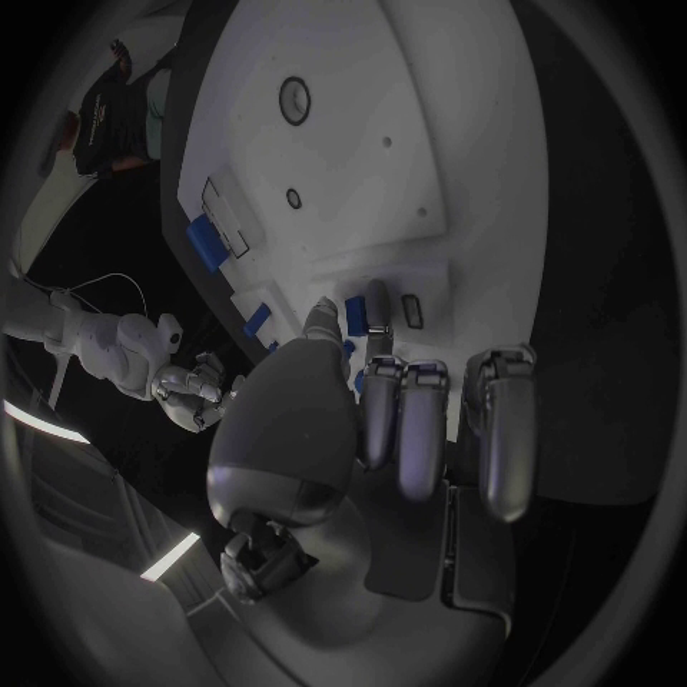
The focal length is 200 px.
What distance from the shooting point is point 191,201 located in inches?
7.58

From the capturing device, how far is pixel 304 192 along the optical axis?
10.7cm

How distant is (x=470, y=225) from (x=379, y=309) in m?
0.067

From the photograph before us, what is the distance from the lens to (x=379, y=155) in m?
0.073

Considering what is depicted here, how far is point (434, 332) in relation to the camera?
12.4 centimetres

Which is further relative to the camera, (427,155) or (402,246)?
(402,246)

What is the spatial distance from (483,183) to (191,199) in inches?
12.71

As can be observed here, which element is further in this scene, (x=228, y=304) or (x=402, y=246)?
(x=228, y=304)

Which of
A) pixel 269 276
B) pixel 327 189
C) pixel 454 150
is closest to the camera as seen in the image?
pixel 454 150

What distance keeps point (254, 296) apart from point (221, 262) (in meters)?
0.058

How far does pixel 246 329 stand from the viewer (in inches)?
8.46

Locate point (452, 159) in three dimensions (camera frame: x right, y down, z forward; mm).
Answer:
(48, -66, 63)

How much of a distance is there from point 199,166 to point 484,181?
0.846 ft

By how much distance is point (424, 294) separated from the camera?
0.110 meters

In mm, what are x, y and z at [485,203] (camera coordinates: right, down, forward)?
(65, -52, 67)

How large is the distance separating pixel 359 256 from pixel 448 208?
0.214 feet

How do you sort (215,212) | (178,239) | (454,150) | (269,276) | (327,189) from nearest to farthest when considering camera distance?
(454,150)
(327,189)
(215,212)
(269,276)
(178,239)

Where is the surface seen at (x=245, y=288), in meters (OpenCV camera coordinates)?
(-0.150, -0.069, 0.266)

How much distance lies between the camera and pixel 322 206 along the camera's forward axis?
0.108m

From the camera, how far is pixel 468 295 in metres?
0.101

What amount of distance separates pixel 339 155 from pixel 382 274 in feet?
0.202

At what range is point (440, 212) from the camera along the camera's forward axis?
76 millimetres

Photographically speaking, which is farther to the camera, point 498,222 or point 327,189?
point 327,189
